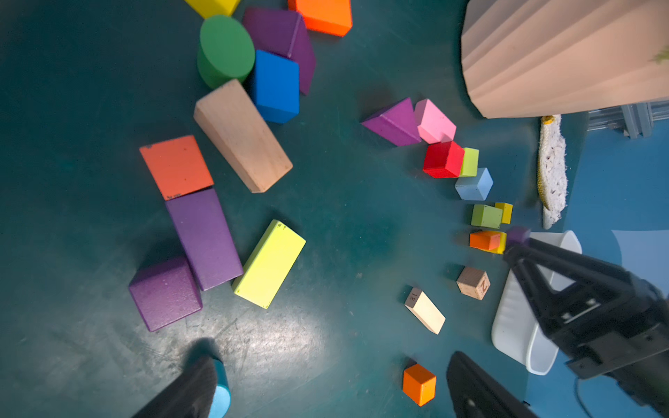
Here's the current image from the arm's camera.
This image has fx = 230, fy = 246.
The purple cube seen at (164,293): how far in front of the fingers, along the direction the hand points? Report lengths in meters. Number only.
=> 0.042
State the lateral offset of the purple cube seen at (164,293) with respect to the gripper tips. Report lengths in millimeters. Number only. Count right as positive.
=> -95
